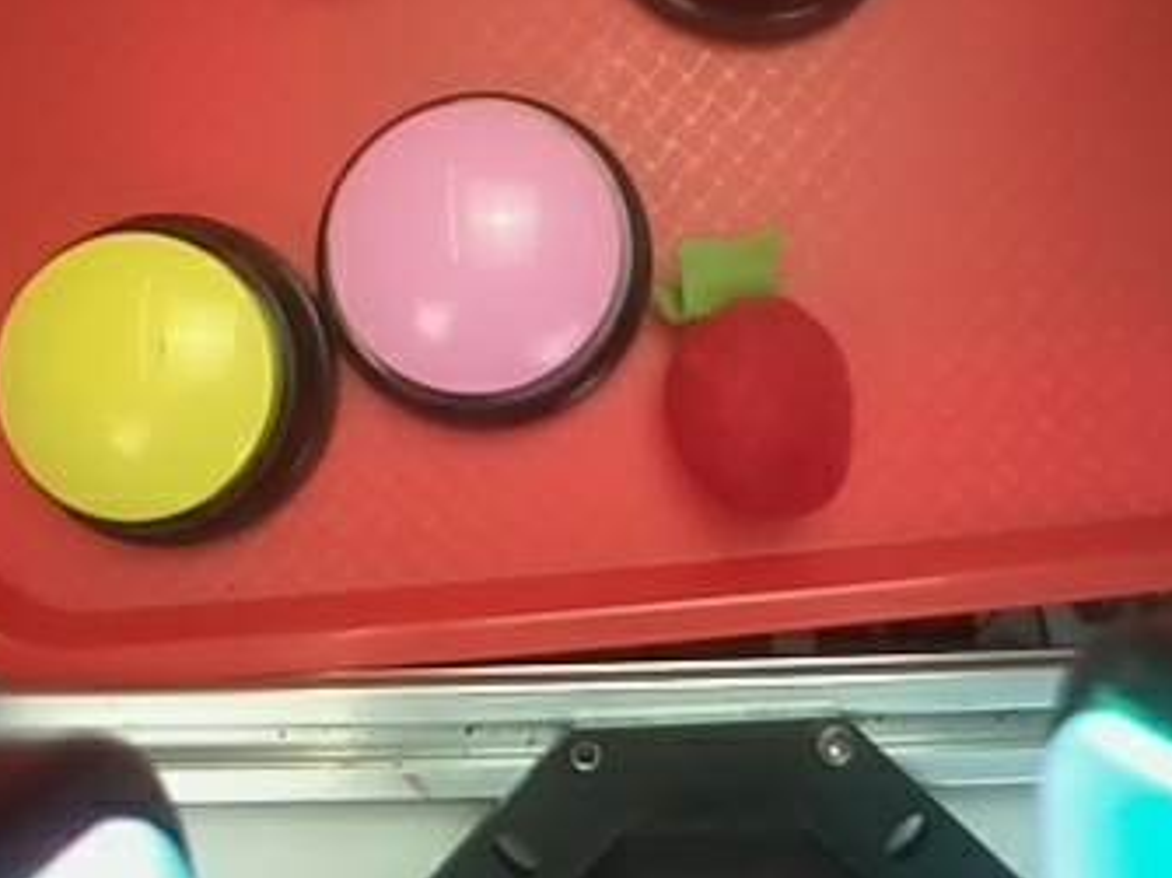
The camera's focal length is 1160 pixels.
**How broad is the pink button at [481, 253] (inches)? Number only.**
3.2

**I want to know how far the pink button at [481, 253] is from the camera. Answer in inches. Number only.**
11.0

